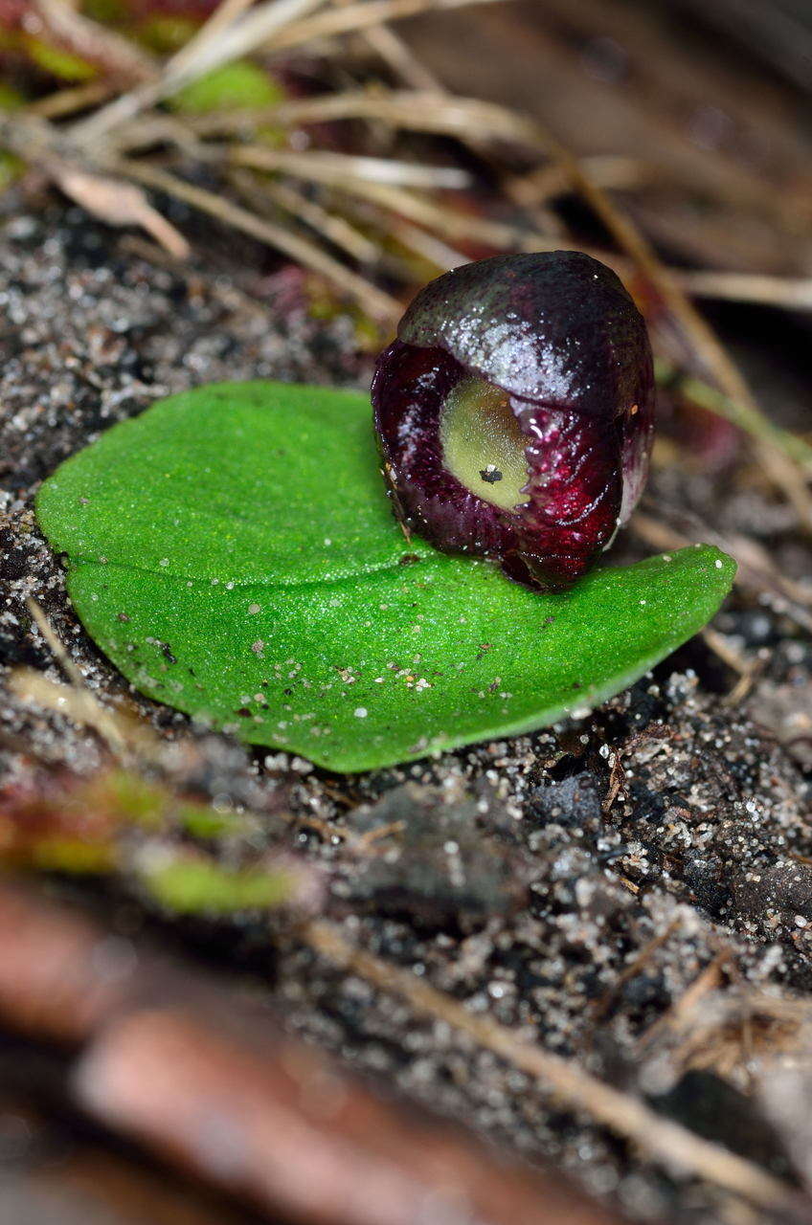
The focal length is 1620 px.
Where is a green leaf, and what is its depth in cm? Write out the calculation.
Location: (332, 589)
Endpoints: (38, 505), (642, 672)
Size in pixels = sqrt((642 - 38)**2 + (672 - 505)**2) = 627 px
Physical size ~ 2.0 cm
Distance = focal length * physical size / size in pixels = 1620 * 2.0 / 627 = 5.2 cm
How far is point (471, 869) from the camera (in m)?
0.045
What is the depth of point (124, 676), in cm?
4.9
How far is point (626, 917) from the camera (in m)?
0.047
